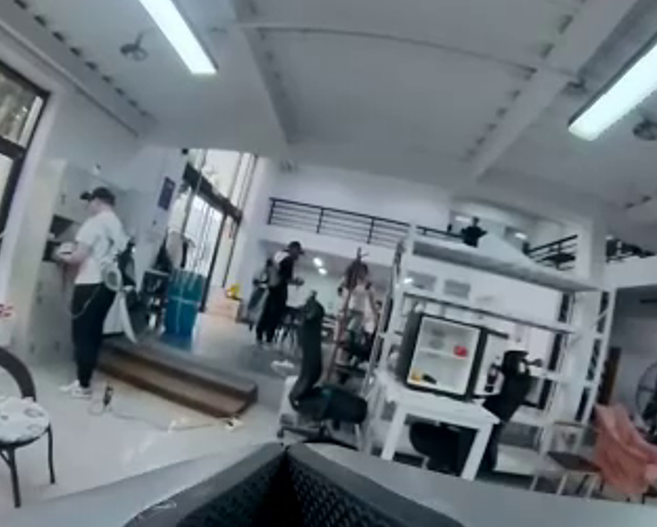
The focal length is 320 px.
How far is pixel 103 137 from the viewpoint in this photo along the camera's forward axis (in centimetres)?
280.0

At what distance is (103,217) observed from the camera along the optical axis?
1955 millimetres

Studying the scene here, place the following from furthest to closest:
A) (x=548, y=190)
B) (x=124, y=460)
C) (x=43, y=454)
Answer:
(x=548, y=190), (x=124, y=460), (x=43, y=454)

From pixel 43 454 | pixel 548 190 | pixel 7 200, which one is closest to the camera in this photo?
pixel 43 454

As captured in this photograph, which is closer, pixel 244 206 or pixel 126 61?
pixel 126 61

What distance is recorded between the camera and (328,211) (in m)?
5.346

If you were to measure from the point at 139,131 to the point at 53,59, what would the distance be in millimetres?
1343

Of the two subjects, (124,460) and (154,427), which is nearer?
(124,460)

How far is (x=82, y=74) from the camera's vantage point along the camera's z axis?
7.205 ft

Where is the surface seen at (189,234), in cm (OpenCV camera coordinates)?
(-209.2, -47.6, 452.6)

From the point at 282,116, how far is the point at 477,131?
1699mm

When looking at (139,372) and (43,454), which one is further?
(139,372)

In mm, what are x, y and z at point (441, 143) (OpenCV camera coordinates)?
(1091, -1138, 2945)

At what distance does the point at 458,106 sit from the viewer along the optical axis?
2.341m

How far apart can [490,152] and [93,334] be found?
11.463 ft

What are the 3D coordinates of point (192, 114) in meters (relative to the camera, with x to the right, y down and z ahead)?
(-1.417, -1.643, 3.071)

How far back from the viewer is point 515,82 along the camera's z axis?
193.0 centimetres

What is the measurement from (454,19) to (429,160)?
1603 mm

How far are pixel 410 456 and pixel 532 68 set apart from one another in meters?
2.866

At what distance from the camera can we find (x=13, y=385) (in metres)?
1.491

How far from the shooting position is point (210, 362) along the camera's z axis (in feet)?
9.664

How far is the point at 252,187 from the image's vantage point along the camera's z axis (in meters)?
5.059

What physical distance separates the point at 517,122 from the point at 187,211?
4215 mm
